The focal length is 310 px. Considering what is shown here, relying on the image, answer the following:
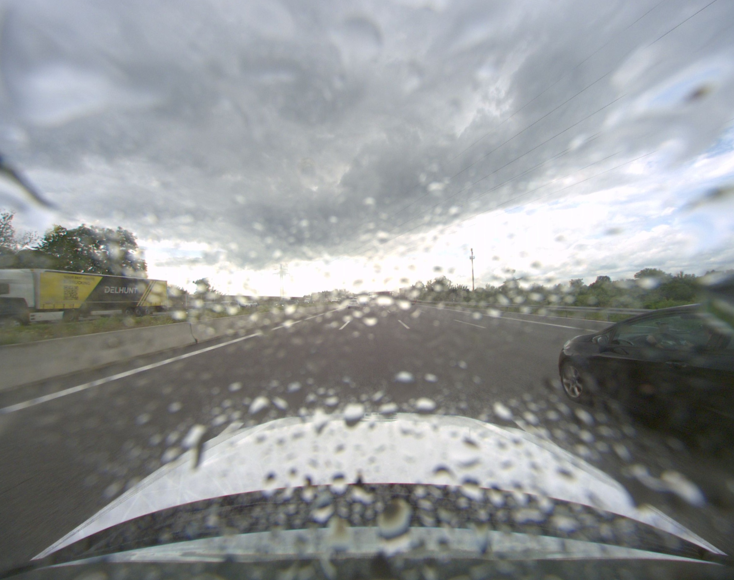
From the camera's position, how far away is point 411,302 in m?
64.9

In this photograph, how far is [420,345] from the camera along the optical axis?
9.85 metres

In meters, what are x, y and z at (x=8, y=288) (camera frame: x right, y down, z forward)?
(-23.66, -0.08, 20.46)

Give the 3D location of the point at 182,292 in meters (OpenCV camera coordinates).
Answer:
(-34.55, 0.44, 58.21)

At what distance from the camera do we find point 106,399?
16.0 ft

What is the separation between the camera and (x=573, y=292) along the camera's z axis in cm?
3196

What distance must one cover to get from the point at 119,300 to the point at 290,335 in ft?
82.9

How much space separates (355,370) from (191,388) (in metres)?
3.09

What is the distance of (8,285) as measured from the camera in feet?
67.4

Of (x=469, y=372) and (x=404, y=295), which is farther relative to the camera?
(x=404, y=295)

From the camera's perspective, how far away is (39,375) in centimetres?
600

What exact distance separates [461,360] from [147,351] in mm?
8728

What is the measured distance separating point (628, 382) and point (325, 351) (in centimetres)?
704

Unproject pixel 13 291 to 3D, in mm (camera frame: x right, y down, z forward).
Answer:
(-23510, 123, 20640)

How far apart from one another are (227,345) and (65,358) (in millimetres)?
4402

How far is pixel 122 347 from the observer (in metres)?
8.16

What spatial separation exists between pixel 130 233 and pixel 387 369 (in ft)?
192

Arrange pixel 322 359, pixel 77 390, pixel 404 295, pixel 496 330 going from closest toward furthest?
1. pixel 77 390
2. pixel 322 359
3. pixel 496 330
4. pixel 404 295

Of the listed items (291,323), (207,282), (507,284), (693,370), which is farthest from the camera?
(207,282)

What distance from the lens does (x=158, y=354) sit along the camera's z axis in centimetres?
910

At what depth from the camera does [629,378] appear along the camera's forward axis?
346 cm

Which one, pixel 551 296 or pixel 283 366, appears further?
pixel 551 296
